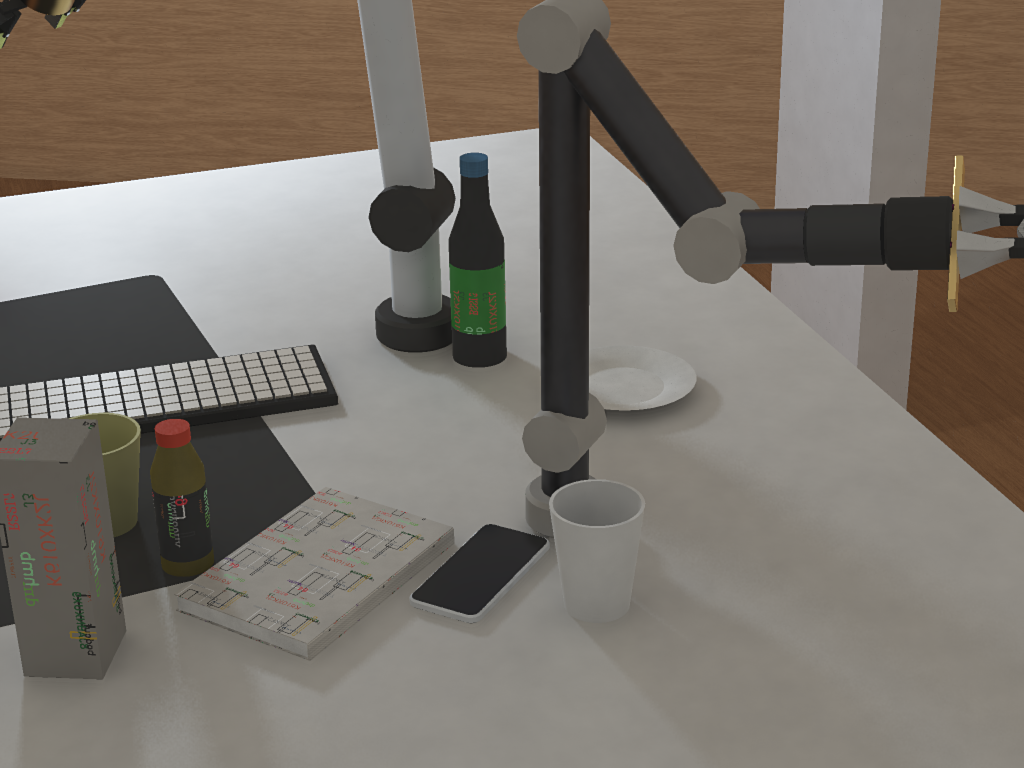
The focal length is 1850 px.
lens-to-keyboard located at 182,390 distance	6.4 ft
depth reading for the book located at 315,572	5.3 ft
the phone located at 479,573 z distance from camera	5.3 ft
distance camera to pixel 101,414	5.7 ft
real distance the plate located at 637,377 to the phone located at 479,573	1.4 ft
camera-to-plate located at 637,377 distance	6.5 ft
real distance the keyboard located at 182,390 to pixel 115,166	10.7 ft
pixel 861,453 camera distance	6.0 ft
